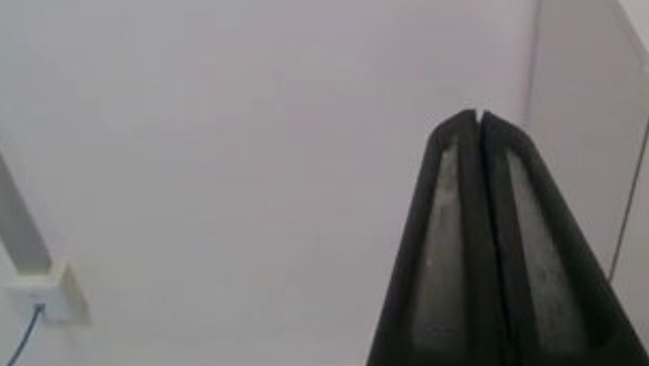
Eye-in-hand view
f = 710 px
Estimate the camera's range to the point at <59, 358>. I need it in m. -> 1.094
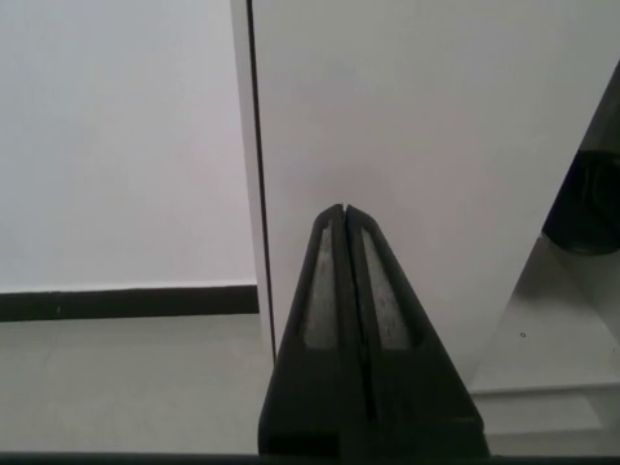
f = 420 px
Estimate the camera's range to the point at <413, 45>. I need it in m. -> 0.273
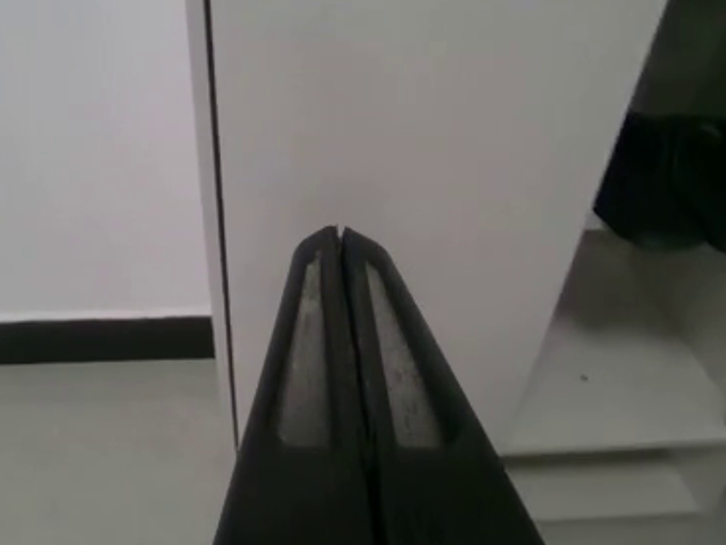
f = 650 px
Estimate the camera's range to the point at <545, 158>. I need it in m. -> 0.437
